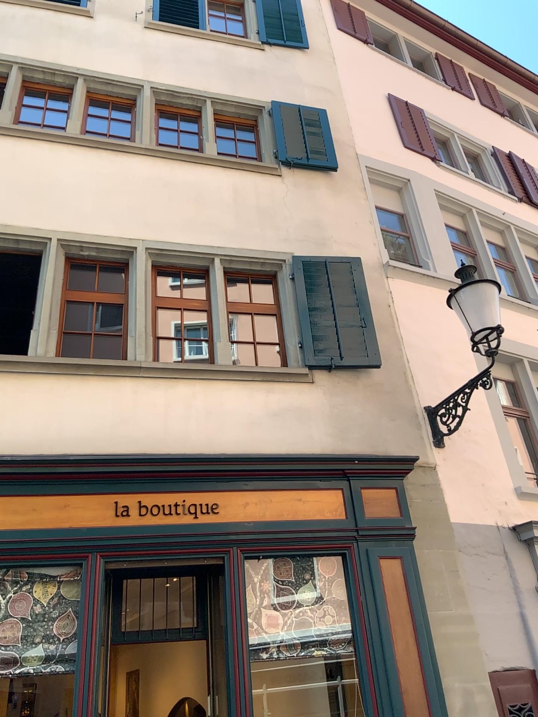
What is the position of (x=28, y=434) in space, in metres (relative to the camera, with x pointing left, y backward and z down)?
(1.90, -4.72, 0.61)

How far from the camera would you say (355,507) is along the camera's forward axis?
196 inches

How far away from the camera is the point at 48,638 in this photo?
13.7 ft

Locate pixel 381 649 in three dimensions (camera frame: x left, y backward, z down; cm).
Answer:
(-82, -443, 217)

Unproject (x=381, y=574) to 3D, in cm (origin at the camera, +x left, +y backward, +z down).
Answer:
(-87, -471, 171)

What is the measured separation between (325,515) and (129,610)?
1678 millimetres

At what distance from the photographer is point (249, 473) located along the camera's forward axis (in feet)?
16.3

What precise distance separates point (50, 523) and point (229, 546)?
134 centimetres

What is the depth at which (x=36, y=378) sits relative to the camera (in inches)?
195

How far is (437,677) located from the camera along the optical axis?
441 cm

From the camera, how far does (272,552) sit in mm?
4734

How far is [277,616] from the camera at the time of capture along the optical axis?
4594mm

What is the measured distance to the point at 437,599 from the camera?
4812mm

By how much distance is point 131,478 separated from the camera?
471cm

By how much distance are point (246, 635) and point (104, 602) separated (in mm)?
1057
